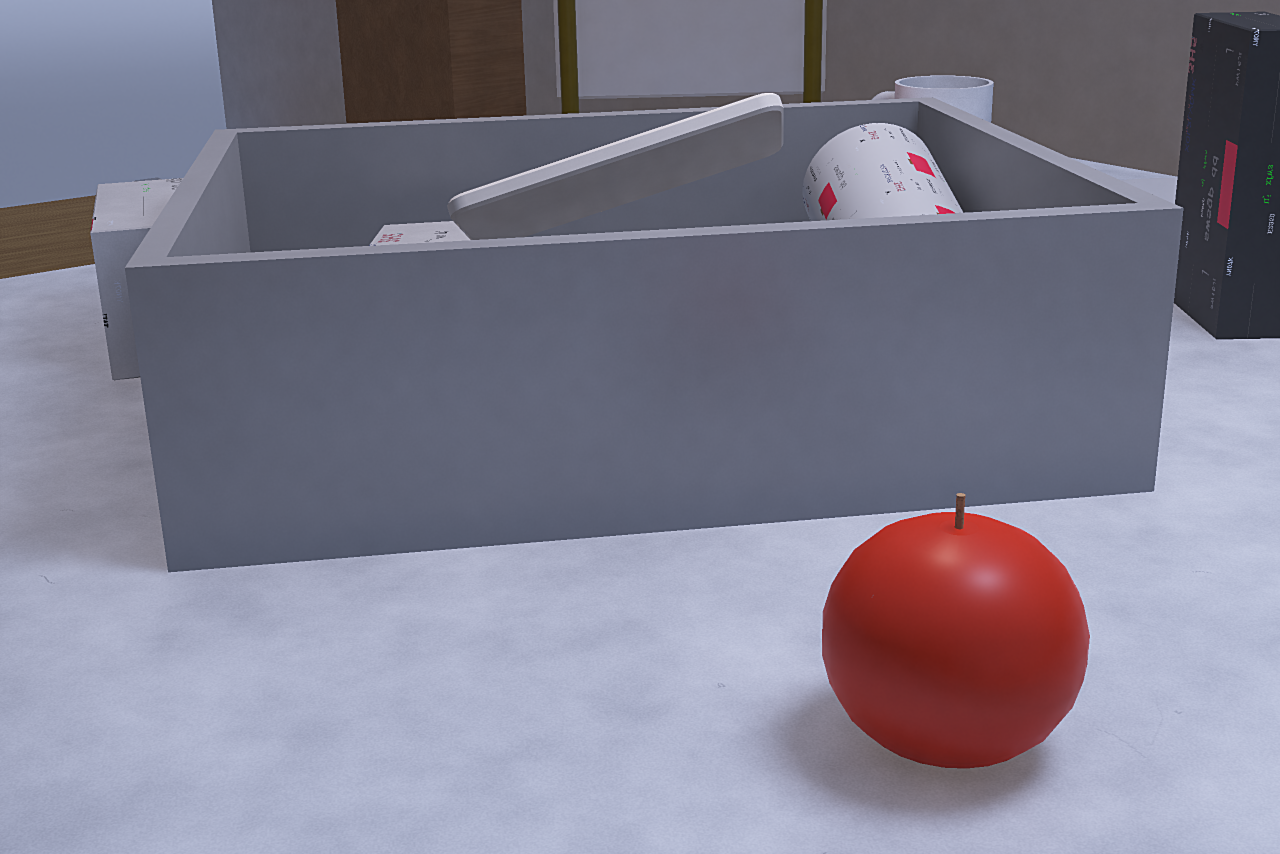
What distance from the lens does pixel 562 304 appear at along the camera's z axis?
0.576m

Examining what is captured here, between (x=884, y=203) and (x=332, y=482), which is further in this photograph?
(x=884, y=203)

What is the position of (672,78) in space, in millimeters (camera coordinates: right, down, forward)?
(51, -544, 2401)

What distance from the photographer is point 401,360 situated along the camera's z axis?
0.574 metres

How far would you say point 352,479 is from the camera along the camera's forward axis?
587mm

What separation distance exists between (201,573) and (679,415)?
0.633 feet

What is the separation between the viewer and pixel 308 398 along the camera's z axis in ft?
1.882

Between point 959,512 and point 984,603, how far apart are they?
31 mm

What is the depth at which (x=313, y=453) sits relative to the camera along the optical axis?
0.581 metres

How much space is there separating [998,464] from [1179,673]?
0.473ft

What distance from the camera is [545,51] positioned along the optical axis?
168.04 inches

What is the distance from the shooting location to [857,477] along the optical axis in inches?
24.37

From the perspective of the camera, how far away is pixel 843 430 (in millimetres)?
611

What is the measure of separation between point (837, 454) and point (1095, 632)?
130mm

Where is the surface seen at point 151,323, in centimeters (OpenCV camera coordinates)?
(-17.6, -3.7, 55.5)

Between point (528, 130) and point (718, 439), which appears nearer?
point (718, 439)

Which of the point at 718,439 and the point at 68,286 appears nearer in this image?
the point at 718,439

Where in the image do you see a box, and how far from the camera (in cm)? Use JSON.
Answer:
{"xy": [1231, 177], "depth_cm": 80.7}
